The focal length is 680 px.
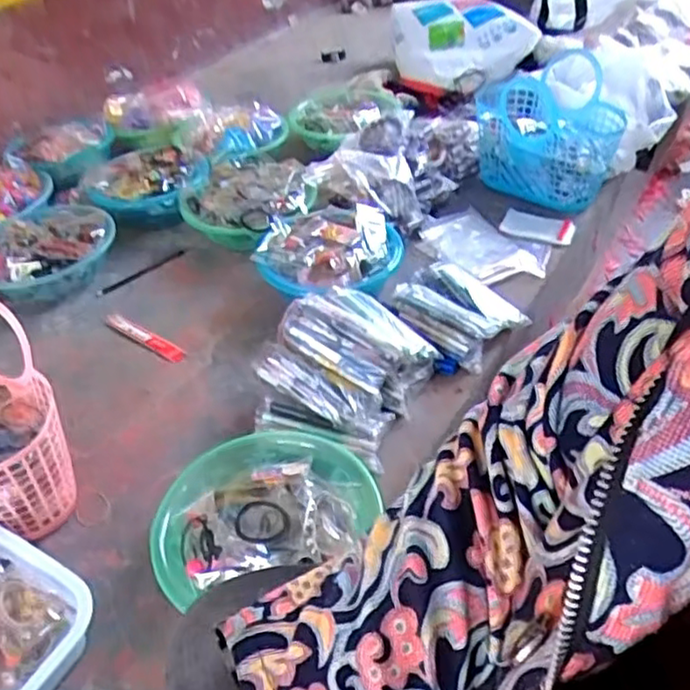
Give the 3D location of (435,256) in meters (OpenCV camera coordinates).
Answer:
(0.152, -0.149, 1.151)

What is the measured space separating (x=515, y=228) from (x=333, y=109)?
0.580m

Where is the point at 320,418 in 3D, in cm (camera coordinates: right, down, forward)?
(-3.1, 9.2, 86.2)

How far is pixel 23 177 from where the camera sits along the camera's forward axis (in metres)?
1.378

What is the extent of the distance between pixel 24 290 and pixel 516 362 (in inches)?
38.98

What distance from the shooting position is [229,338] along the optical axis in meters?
1.061

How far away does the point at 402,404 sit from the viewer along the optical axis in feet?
2.984

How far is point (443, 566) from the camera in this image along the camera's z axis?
14.09 inches

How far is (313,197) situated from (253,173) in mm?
134

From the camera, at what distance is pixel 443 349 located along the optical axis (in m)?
0.961

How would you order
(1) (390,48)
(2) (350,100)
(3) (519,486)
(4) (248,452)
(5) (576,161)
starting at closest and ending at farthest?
(3) (519,486), (4) (248,452), (5) (576,161), (2) (350,100), (1) (390,48)

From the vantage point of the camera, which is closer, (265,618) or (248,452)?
(265,618)

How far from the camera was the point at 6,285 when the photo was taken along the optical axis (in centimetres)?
114.1

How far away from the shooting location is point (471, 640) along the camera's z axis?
1.153 feet

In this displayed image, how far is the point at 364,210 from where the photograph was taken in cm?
113.9

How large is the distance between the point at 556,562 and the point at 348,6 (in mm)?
2289

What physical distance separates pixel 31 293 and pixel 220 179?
37.9 centimetres

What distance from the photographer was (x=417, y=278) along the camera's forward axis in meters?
1.054

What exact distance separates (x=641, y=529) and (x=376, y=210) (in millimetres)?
1013

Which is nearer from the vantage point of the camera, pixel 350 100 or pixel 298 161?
pixel 298 161

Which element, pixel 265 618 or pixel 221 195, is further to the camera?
pixel 221 195

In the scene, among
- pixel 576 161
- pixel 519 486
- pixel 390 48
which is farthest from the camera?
pixel 390 48

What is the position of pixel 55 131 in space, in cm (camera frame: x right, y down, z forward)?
(-67.1, -49.5, 158.8)
